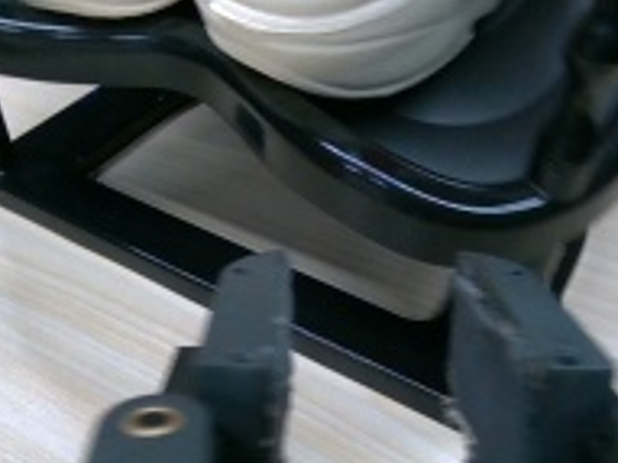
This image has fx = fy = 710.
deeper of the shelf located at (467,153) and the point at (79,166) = point at (79,166)
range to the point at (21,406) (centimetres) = 26
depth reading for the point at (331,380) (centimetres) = 27
